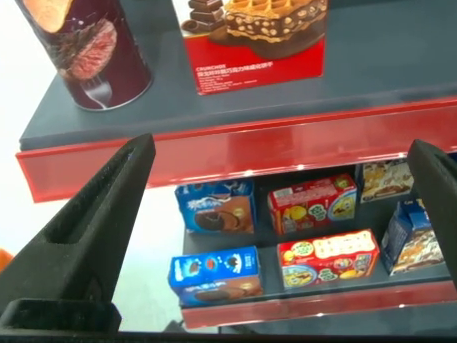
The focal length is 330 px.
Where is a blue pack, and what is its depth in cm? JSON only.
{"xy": [213, 277], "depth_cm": 48.9}
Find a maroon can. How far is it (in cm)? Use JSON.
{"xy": [73, 13], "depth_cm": 20.0}
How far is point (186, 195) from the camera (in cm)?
57.9
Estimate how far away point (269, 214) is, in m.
0.631
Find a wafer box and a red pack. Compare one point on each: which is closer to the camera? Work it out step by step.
Wafer box: pixel (251, 23), depth ≈ 21.2 cm
Red pack: pixel (313, 203), depth ≈ 56.3 cm
Compare the depths: 21.2 < 56.3
Closer to the camera: wafer box
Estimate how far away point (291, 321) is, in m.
0.560
